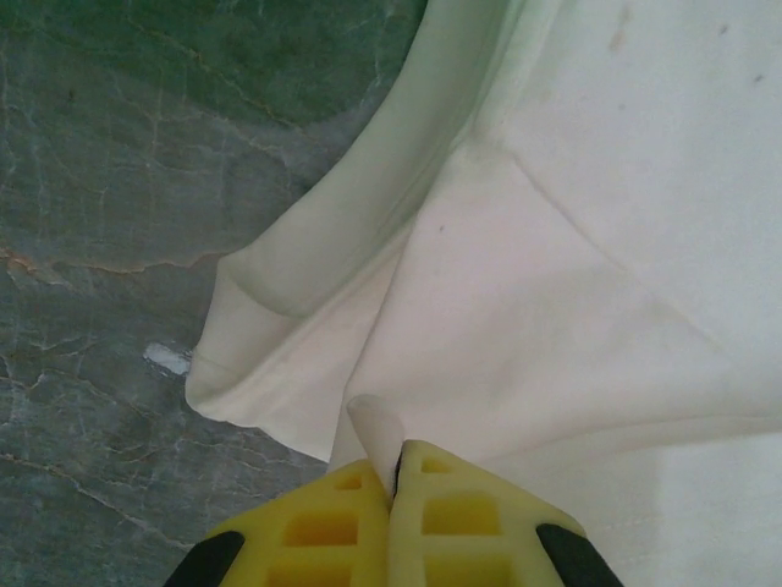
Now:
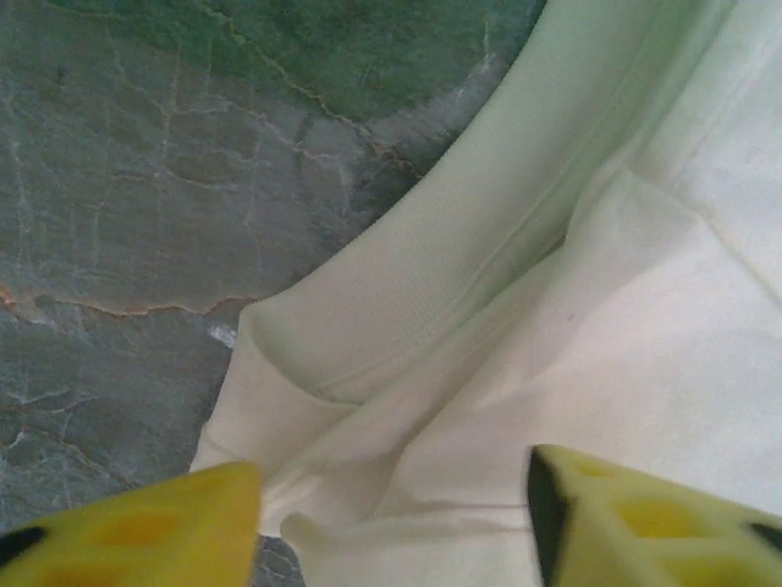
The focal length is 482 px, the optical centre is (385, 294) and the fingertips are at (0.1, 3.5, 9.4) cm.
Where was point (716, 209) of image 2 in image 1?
[520, 154]
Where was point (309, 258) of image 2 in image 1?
[265, 220]
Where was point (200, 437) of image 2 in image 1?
[193, 356]
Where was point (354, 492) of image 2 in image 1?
[300, 390]
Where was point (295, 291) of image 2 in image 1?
[257, 242]
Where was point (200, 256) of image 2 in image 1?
[184, 224]
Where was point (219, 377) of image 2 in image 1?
[202, 313]
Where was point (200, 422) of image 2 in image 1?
[190, 347]
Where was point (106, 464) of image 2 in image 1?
[114, 393]
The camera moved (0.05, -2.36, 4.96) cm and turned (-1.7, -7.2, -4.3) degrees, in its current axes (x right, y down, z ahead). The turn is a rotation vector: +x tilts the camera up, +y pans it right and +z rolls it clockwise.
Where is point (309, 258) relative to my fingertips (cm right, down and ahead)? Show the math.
Match in image 1: (265, 220)
Lens distortion: small
Without the rotation = (265, 220) rotated by (1.7, 7.2, 4.3) degrees = (333, 201)
Disparity in y = 201 - 258 = -57 px
Pixels from centre = 201 - 294 = -93 px
Depth = (focal length * move down - pixels from centre * move ahead) / disparity = (482 * (-2.36) - (-93) * 4.96) / (-57) = (-1137.52 - (-461.28)) / (-57) = -676.24 / (-57) = 11.9 cm
Right of the camera = (x - centre x) * depth / focal length = (309 - 385) * 11.9 / 482 = -1.9 cm
Down from the camera = (y - centre y) * depth / focal length = (258 - 294) * 11.9 / 482 = -0.9 cm
From the fingertips = (right, down, depth) - fingertips = (-1.9, -0.9, 11.9) - (0.1, 3.5, 9.4) = (-2.0, -4.4, 2.5) cm
Would closing now pinch that exact spot? no
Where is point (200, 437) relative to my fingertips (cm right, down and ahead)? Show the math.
Match in image 1: (193, 356)
Lens distortion: small
Without the rotation = (193, 356) rotated by (1.7, 7.2, 4.3) degrees = (257, 328)
Disparity in y = 328 - 437 = -109 px
Pixels from centre = 328 - 294 = 34 px
Depth = (focal length * move down - pixels from centre * move ahead) / disparity = (482 * (-2.36) - 34 * 4.96) / (-109) = (-1137.52 - 168.64) / (-109) = -1306.16 / (-109) = 12.0 cm
Right of the camera = (x - centre x) * depth / focal length = (200 - 385) * 12.0 / 482 = -4.6 cm
Down from the camera = (y - centre y) * depth / focal length = (437 - 294) * 12.0 / 482 = 3.6 cm
From the fingertips = (right, down, depth) - fingertips = (-4.6, 3.6, 12.0) - (0.1, 3.5, 9.4) = (-4.7, 0.1, 2.6) cm
Would closing now pinch that exact spot? no
